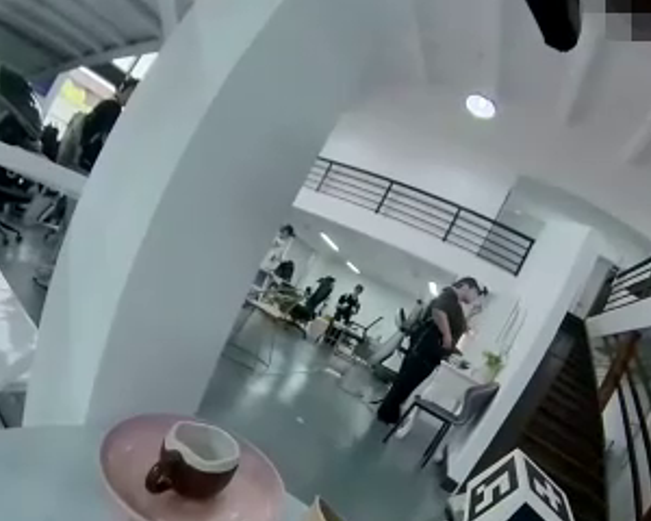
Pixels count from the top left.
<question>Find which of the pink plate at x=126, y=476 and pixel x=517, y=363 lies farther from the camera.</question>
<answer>I'd go with pixel x=517, y=363.</answer>
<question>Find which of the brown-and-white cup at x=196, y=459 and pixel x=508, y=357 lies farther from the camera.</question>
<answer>I'd go with pixel x=508, y=357.</answer>
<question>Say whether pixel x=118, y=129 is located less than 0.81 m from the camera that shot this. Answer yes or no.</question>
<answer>yes</answer>
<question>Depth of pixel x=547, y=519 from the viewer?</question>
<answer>Depth: 14.2 cm.</answer>
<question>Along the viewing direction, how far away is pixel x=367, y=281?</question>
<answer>I'd say 626.1 cm.</answer>
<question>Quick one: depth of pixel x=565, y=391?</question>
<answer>291.7 cm or so.</answer>
